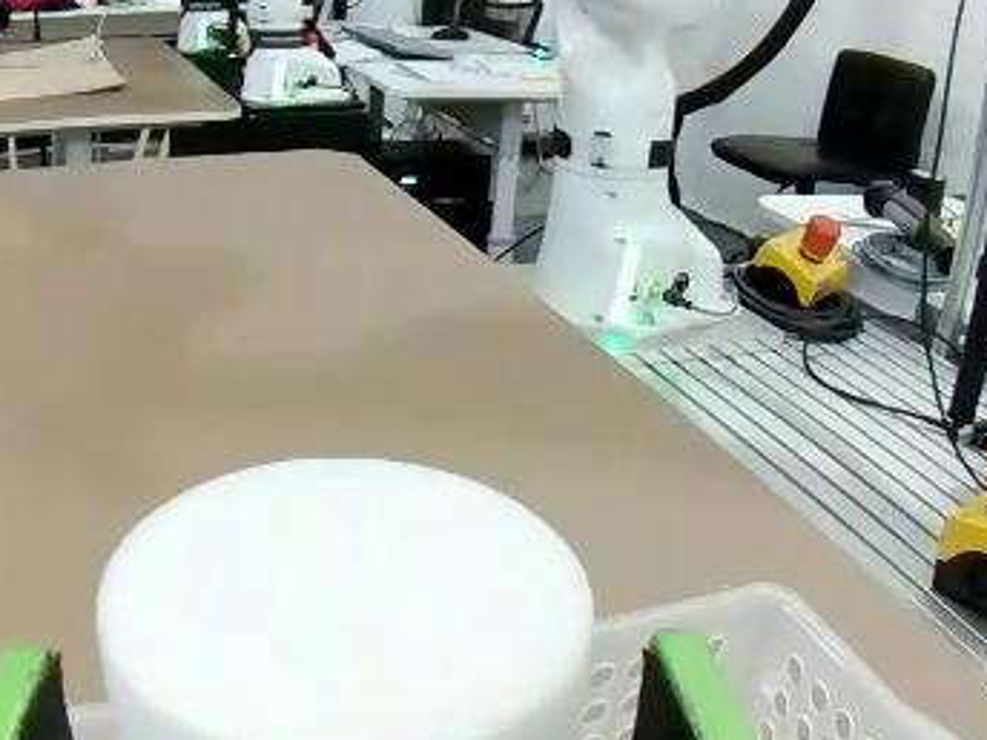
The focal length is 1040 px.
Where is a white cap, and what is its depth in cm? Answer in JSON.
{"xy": [345, 643], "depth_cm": 10.7}
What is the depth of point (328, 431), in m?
0.505
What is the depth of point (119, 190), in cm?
89.4
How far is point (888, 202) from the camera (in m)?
1.114
